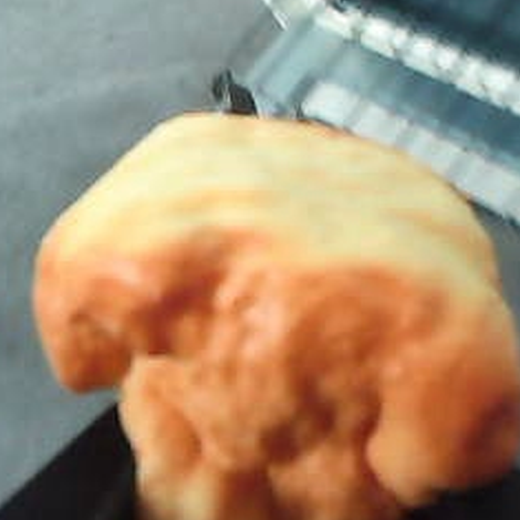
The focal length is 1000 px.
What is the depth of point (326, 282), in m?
0.080
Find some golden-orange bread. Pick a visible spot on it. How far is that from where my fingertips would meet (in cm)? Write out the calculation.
Where the fingertips would meet: pixel (280, 391), depth ~ 12.3 cm
Golden-orange bread: pixel (282, 286), depth ~ 8.0 cm
Forward = object depth - fingertip depth = 8.0 - 12.3 = -4.3 cm
Right of the fingertips ~ 0.0 cm
Down from the fingertips ~ -1.9 cm
Distance = sqrt(forward**2 + right**2 + down**2) = sqrt((-4.3)**2 + 0.0**2 + (-1.9)**2) = 4.7 cm
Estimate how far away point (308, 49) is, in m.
0.467
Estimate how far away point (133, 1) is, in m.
0.557
